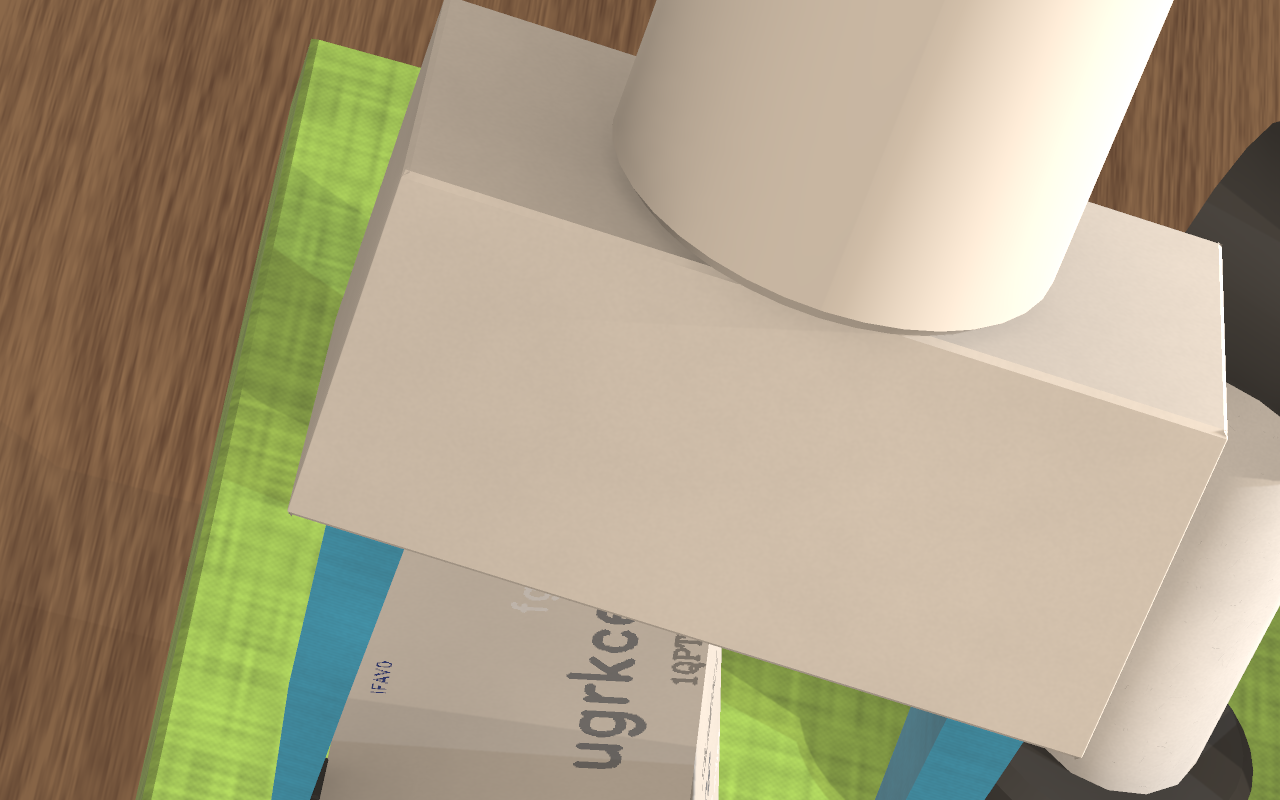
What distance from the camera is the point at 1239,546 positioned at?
117.6 cm

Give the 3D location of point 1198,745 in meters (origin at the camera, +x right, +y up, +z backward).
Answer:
(0.133, -0.082, -1.233)

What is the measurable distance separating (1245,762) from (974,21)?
1.881 feet

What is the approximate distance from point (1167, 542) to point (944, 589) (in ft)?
0.11

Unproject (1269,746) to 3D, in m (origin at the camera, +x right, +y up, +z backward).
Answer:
(0.159, -0.088, -1.311)

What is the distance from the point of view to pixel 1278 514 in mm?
1170

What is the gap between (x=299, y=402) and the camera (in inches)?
51.26

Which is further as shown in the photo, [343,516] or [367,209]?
[367,209]

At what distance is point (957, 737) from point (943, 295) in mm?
88

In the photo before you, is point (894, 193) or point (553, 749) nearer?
point (894, 193)

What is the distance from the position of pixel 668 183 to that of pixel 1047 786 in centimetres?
51.5

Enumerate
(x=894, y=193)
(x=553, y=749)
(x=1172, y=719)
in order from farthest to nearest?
(x=1172, y=719), (x=553, y=749), (x=894, y=193)

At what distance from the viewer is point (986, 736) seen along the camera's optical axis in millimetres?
792

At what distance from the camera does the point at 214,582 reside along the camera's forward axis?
1.25 m

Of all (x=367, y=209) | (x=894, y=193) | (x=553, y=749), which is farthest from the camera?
(x=367, y=209)

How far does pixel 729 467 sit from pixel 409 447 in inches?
1.85

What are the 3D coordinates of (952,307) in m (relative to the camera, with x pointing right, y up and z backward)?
(0.044, 0.013, -0.737)

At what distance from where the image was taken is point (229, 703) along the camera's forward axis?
1.23 m

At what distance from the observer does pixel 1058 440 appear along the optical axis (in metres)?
0.75

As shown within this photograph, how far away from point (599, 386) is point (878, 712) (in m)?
0.54

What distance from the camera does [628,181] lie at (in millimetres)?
753

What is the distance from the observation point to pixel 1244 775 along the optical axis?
1.25 m
